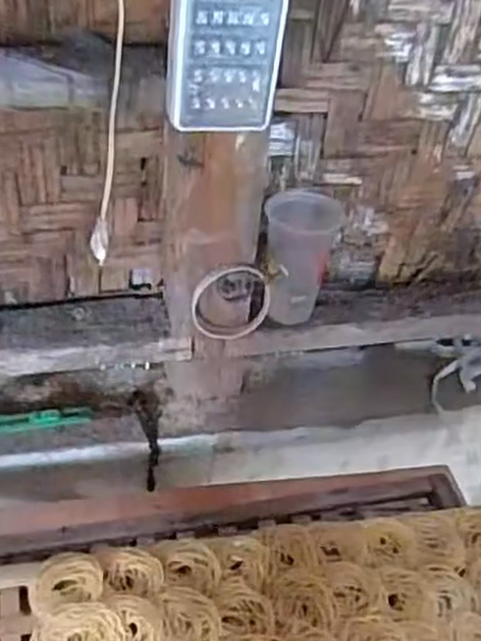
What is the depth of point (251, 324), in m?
0.816
